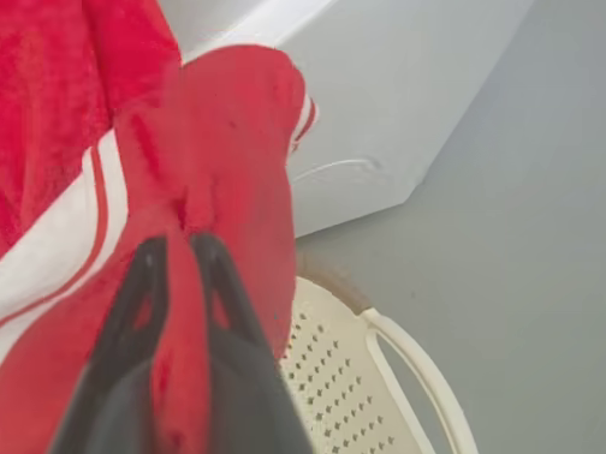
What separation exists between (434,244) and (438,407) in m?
0.242

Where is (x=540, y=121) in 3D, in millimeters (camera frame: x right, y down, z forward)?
(243, -110, 664)

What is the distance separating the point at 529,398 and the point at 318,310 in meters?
0.216

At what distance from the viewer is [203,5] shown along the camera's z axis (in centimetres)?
27.0

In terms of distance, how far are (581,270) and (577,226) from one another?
0.155 feet

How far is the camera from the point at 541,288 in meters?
0.568

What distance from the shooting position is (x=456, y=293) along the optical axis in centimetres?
55.2

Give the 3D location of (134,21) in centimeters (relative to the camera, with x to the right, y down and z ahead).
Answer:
(-6.5, -8.0, 21.8)

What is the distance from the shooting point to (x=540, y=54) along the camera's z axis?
716 mm

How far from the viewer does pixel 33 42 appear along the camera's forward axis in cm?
20.7

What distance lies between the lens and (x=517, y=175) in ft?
2.049

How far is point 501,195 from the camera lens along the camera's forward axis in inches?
24.08

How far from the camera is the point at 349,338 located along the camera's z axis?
0.404 meters

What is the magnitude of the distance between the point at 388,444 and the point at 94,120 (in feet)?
0.961

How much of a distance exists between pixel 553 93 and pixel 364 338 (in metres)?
0.432

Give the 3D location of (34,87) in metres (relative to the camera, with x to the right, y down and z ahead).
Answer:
(-0.101, -0.053, 0.208)

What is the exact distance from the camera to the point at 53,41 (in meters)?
0.208
